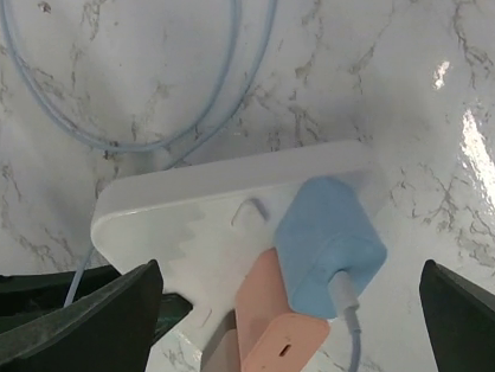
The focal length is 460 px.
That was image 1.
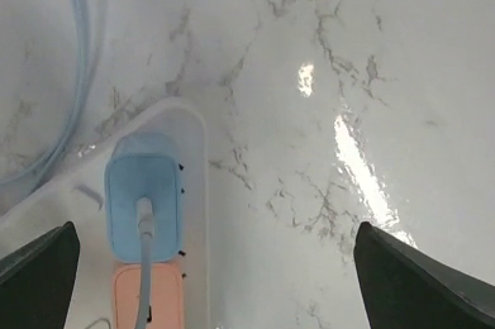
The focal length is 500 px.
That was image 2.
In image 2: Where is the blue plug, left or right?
left

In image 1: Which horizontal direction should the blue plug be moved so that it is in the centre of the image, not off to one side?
left

